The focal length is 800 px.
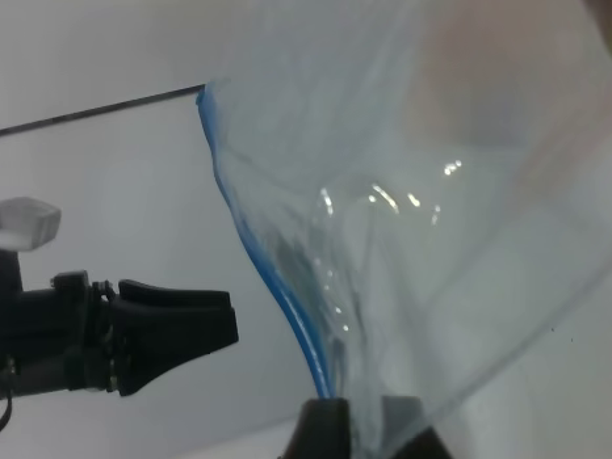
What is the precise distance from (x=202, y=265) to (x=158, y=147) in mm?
120

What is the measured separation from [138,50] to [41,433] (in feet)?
1.239

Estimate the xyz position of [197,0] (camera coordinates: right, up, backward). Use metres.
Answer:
(-0.085, 0.181, -0.646)

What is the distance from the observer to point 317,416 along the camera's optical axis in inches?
4.20

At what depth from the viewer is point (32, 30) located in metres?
0.641

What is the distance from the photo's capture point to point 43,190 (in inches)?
27.89

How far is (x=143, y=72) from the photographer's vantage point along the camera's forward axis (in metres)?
0.677

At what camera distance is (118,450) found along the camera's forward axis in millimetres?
808

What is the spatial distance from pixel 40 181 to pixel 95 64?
11.6 cm

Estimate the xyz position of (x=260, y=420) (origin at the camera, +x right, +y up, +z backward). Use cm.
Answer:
(-4.7, -20.0, -83.6)

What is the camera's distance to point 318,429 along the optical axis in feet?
0.338

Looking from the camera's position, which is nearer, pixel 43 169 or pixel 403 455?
pixel 403 455

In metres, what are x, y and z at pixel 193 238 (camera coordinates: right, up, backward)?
(-0.104, -0.008, -0.749)

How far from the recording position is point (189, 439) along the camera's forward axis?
2.707ft

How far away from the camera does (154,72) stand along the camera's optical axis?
2.225 ft

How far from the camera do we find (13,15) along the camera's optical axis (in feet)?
2.073

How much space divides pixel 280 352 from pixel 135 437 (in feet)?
0.545

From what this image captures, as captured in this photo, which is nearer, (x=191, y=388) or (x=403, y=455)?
(x=403, y=455)

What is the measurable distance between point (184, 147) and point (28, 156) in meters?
0.130

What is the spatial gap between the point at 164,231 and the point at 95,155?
0.300ft
